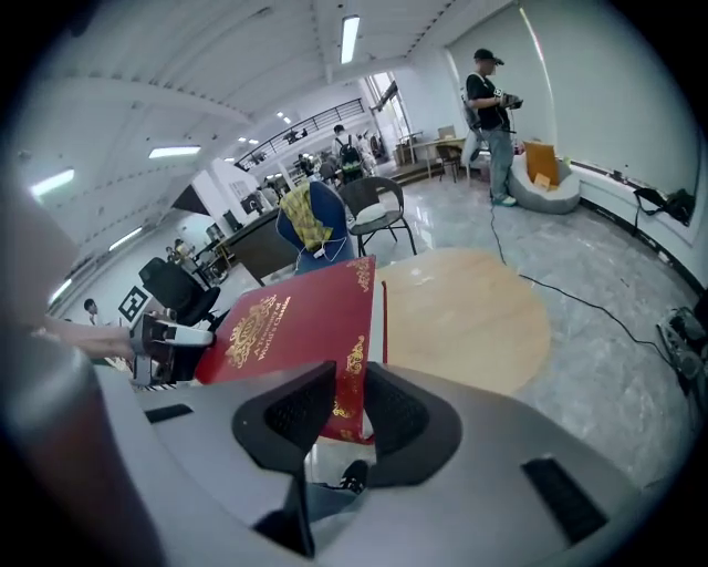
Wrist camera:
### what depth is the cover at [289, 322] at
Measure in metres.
About 0.145 m

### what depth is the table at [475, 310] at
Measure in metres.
About 0.350 m

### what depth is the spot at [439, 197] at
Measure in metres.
About 2.090 m

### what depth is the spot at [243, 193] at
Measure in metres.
About 4.065 m

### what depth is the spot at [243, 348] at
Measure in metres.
About 0.149 m

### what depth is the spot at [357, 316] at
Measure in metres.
About 0.129 m

